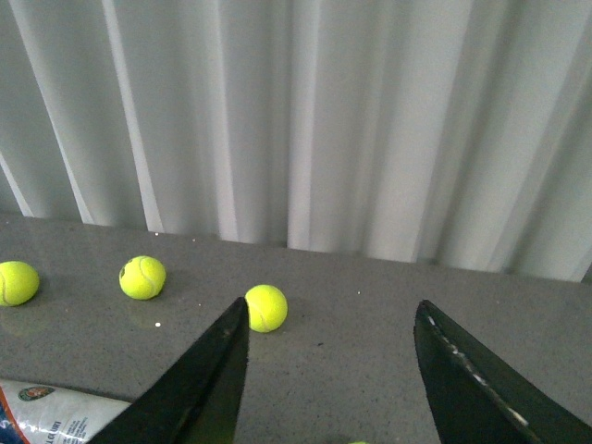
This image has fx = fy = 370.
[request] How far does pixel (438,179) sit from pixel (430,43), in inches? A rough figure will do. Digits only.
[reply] 9
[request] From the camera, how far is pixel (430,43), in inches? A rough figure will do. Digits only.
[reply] 20
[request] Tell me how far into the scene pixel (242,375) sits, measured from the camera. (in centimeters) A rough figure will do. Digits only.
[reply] 10
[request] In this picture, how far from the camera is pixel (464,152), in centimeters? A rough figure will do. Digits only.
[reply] 61
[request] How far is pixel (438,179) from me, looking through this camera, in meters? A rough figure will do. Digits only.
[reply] 0.63
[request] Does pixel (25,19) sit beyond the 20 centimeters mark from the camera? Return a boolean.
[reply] true
